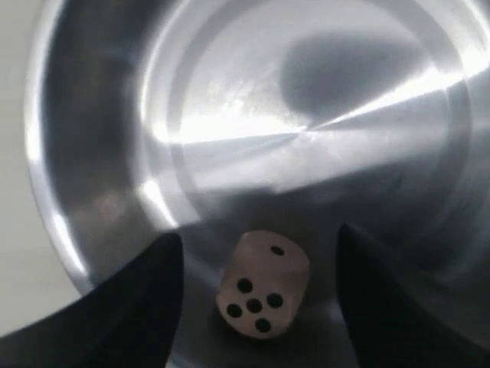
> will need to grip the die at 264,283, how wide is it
2.8 centimeters.
